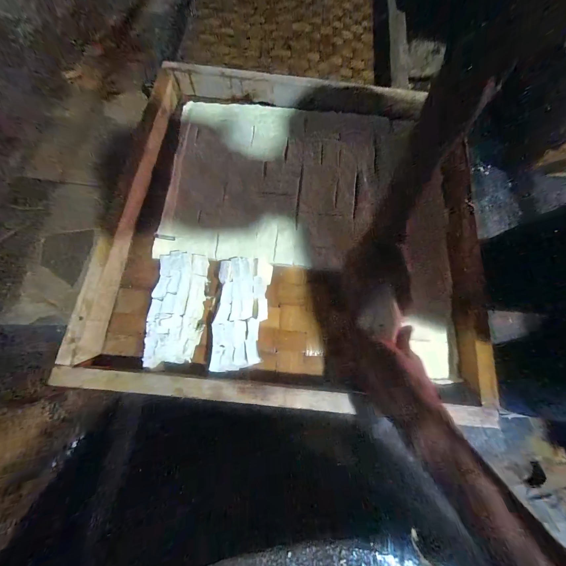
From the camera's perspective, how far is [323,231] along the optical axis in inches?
17.84

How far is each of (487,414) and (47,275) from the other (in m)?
0.795

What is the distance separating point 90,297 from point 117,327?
6.1cm

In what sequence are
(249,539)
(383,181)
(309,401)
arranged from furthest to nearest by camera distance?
(383,181) > (249,539) > (309,401)

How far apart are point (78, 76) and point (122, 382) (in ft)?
2.515

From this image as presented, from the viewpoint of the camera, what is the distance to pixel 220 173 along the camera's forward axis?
0.470m

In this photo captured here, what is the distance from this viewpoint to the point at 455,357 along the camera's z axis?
404 mm

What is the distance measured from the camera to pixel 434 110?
0.499 metres

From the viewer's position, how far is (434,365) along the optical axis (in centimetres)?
40.4

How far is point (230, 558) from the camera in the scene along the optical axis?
1.173 ft

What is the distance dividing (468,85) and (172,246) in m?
0.623

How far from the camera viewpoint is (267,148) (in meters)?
0.498

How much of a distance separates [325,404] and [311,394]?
2.2cm

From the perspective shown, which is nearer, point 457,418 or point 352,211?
point 457,418

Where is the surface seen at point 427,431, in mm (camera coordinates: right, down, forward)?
(146, 150, 256)

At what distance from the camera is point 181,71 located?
50.1 centimetres

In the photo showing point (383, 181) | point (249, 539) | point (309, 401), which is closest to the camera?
point (309, 401)

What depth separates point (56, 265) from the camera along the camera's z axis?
511 millimetres

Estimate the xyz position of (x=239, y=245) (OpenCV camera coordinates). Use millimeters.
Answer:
(-76, -65, 445)

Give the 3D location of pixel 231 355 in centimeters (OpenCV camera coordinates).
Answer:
(-7.4, 10.5, 36.8)

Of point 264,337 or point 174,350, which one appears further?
point 264,337

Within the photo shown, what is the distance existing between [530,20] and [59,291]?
97.0cm

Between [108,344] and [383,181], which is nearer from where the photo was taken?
[108,344]
